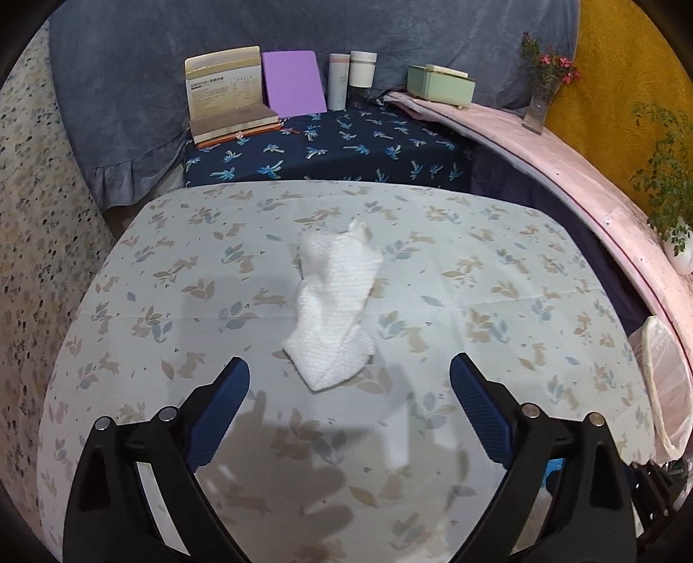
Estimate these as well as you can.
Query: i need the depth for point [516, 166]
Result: 45.6 cm from the camera.
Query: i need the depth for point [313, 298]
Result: 18.9 cm from the camera.
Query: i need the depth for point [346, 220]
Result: 28.4 cm from the camera.
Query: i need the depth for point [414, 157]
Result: 55.8 cm from the camera.
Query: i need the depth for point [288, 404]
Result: 15.6 cm from the camera.
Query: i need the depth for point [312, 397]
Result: 16.0 cm from the camera.
